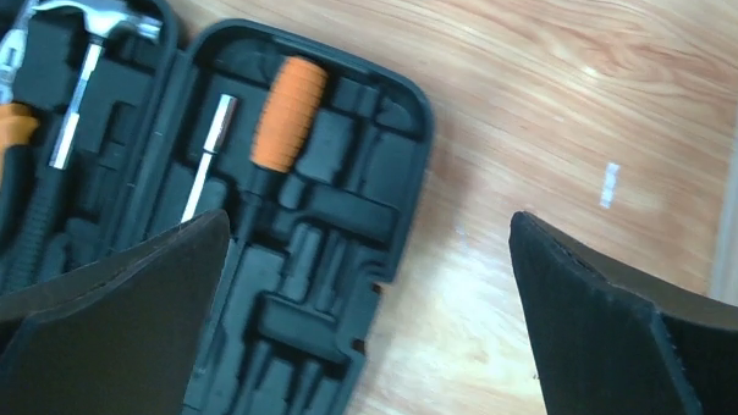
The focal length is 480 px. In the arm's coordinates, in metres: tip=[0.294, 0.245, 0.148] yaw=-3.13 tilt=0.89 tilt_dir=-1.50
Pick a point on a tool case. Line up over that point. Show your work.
Tool case: pixel (270, 391)
Going straight down, the gripper lands at: (388, 203)
Error right in the image ~ -0.065 m
Error up in the image ~ -0.105 m
Image right, in the arm's axes = (cos(yaw), sin(yaw)) = (cos(-3.13), sin(-3.13)) = (-1.000, -0.012)
Image up, in the arm's axes = (-sin(yaw), cos(yaw)) = (0.012, -1.000)
Move = error right * image right + error up * image up = -0.065 * (-1.000, -0.012) + (-0.105) * (0.012, -1.000) = (0.064, 0.106) m
Goal = tip + move = (0.294, 0.245) + (0.064, 0.106) = (0.358, 0.351) m
Distance to move = sqrt(0.064**2 + 0.106**2) = 0.124 m
Lined up before the move (within 0.02 m)? 0.124 >= 0.02, so no
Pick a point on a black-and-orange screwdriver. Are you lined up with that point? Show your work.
Black-and-orange screwdriver: pixel (291, 104)
Going straight down, the gripper lands at: (388, 203)
Error right in the image ~ -0.052 m
Error up in the image ~ 0.053 m
Image right, in the arm's axes = (cos(yaw), sin(yaw)) = (cos(-3.13), sin(-3.13)) = (-1.000, -0.012)
Image up, in the arm's axes = (-sin(yaw), cos(yaw)) = (0.012, -1.000)
Move = error right * image right + error up * image up = -0.052 * (-1.000, -0.012) + 0.053 * (0.012, -1.000) = (0.053, -0.052) m
Goal = tip + move = (0.294, 0.245) + (0.053, -0.052) = (0.347, 0.193) m
Distance to move = sqrt(0.053**2 + (-0.052)**2) = 0.074 m
Lined up (within 0.02 m)? 0.074 >= 0.02, so no
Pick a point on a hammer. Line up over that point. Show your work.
Hammer: pixel (106, 12)
Going straight down, the gripper lands at: (388, 203)
Error right in the image ~ -0.161 m
Error up in the image ~ 0.107 m
Image right, in the arm's axes = (cos(yaw), sin(yaw)) = (cos(-3.13), sin(-3.13)) = (-1.000, -0.012)
Image up, in the arm's axes = (-sin(yaw), cos(yaw)) = (0.012, -1.000)
Move = error right * image right + error up * image up = -0.161 * (-1.000, -0.012) + 0.107 * (0.012, -1.000) = (0.162, -0.105) m
Goal = tip + move = (0.294, 0.245) + (0.162, -0.105) = (0.456, 0.140) m
Distance to move = sqrt(0.162**2 + (-0.105)**2) = 0.193 m
Lined up before the move (within 0.02 m)? 0.193 >= 0.02, so no
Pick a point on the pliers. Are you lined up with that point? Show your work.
Pliers: pixel (17, 122)
Going straight down, the gripper lands at: (388, 203)
Error right in the image ~ -0.216 m
Error up in the image ~ 0.045 m
Image right, in the arm's axes = (cos(yaw), sin(yaw)) = (cos(-3.13), sin(-3.13)) = (-1.000, -0.012)
Image up, in the arm's axes = (-sin(yaw), cos(yaw)) = (0.012, -1.000)
Move = error right * image right + error up * image up = -0.216 * (-1.000, -0.012) + 0.045 * (0.012, -1.000) = (0.217, -0.042) m
Goal = tip + move = (0.294, 0.245) + (0.217, -0.042) = (0.511, 0.203) m
Distance to move = sqrt(0.217**2 + (-0.042)**2) = 0.221 m
Lined up (within 0.02 m)? 0.221 >= 0.02, so no
